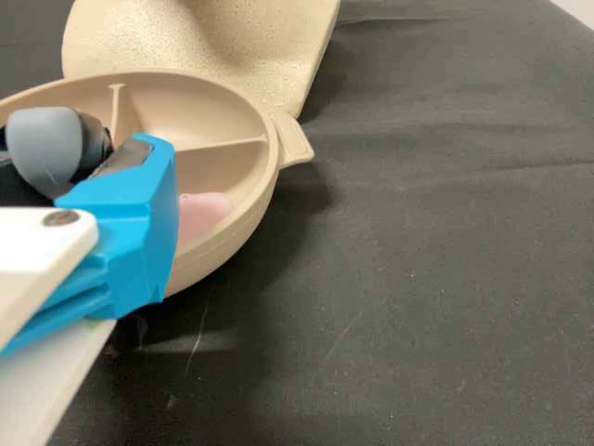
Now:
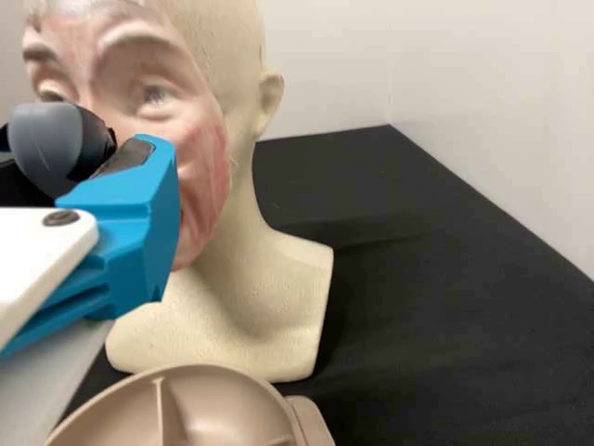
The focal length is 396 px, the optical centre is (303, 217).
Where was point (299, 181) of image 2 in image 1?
out of view
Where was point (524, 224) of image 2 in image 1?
[570, 20]
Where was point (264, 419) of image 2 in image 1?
[236, 135]
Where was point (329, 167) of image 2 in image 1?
out of view
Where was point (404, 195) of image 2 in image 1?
out of view
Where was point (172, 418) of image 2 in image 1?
[132, 125]
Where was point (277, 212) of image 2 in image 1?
out of view
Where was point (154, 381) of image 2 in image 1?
[112, 86]
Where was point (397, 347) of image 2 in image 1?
[397, 109]
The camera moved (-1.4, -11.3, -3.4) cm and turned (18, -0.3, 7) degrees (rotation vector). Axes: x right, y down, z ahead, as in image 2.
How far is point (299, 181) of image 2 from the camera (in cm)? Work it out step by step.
In image 1: out of view, so can't triangulate
Depth by eye ≈ 73.6 cm
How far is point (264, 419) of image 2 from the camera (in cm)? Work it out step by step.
In image 1: (236, 135)
Lens distortion: small
With the camera's turn undone = (236, 135) rotated by (-18, 0.3, -7) degrees = (237, 269)
Shift in y = 269 − 419 = -150 px
Pixels from centre = 269 − 217 = 52 px
Depth = (focal length × move down − pixels from centre × move ahead) / shift = (396 × (-11.3) − 52 × (-3.4)) / (-150) = (-4474.8 − (-176.8)) / (-150) = -4298 / (-150) = 28.7 cm
